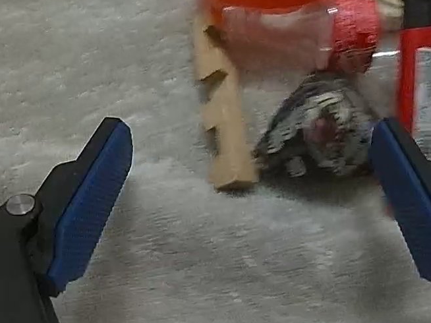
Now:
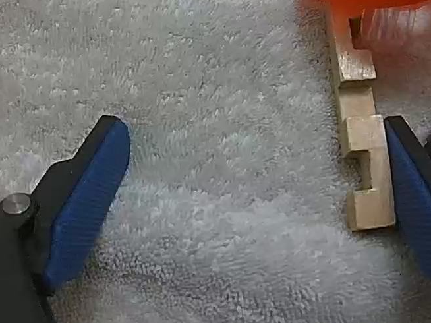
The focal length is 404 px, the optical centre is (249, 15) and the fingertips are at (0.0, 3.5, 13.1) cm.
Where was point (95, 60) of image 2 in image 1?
[33, 69]
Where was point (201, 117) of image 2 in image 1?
[107, 105]
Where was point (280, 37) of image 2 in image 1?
[167, 44]
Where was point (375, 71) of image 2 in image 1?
[234, 64]
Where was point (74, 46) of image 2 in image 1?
[17, 60]
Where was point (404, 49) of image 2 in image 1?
[261, 45]
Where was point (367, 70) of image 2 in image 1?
[224, 64]
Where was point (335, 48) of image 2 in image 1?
[201, 49]
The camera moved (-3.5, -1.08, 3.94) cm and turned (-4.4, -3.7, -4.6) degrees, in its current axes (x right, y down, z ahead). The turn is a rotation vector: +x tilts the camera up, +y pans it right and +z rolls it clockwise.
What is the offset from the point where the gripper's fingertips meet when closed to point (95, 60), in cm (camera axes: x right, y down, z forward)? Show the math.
Same point in image 1: (33, 69)
Lens distortion: too large to triangulate
Depth ≈ 12.9 cm
Right of the camera ≈ -5.2 cm
Down from the camera ≈ 1.5 cm
From the fingertips = (right, down, depth) − fingertips = (-5.2, 1.5, 12.9) − (0.0, 3.5, 13.1) = (-5.2, -2.0, -0.2) cm
Is that point where the fingertips would close? no
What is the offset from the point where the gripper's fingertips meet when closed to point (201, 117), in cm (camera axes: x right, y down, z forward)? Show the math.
Same point in image 1: (107, 105)
Lens distortion: too large to triangulate
Depth ≈ 11.8 cm
Right of the camera = (x − centre x) × depth ÷ focal length = (201 − 249) × 11.8 ÷ 404 = -1.4 cm
Down from the camera = (y − centre y) × depth ÷ focal length = (117 − 15) × 11.8 ÷ 404 = 3.0 cm
From the fingertips = (right, down, depth) − fingertips = (-1.4, 3.0, 11.8) − (0.0, 3.5, 13.1) = (-1.4, -0.5, -1.3) cm
Is that point where the fingertips would close? yes
